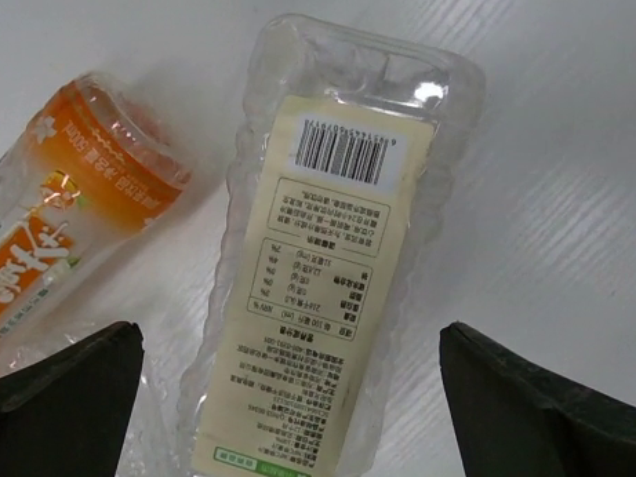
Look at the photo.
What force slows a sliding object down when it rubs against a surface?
Friction slows a sliding object down.
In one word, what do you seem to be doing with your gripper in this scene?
Grasping
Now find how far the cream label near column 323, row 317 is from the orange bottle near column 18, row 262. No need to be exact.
About 129 mm apart.
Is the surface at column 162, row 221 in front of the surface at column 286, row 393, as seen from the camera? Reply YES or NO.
NO
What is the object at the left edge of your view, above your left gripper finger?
It is a clear plastic bottle with an orange label.
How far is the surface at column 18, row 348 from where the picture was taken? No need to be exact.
I'd estimate 231 mm.
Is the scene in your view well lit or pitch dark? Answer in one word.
Lit
